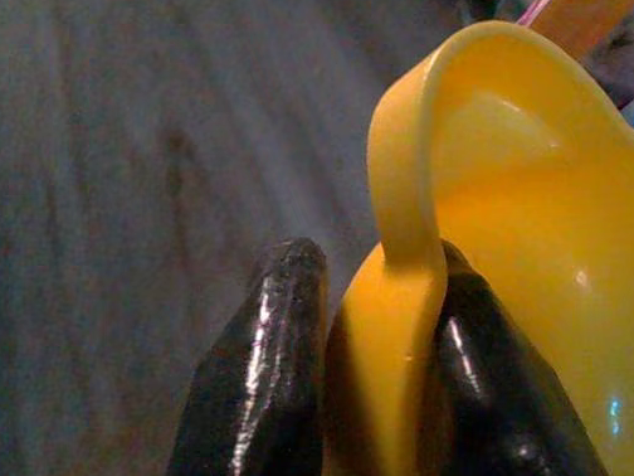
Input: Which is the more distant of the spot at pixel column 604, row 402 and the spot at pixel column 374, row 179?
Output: The spot at pixel column 604, row 402.
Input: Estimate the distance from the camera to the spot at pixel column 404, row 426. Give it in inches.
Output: Around 2.6 inches.
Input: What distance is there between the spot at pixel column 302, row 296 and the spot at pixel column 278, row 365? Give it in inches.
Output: Around 0.5 inches.
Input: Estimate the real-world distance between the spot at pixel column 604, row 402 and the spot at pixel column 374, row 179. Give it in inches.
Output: Around 4.4 inches.
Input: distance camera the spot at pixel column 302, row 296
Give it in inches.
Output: Around 2.8 inches.
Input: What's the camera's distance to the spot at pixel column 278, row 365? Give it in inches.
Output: Around 2.5 inches.
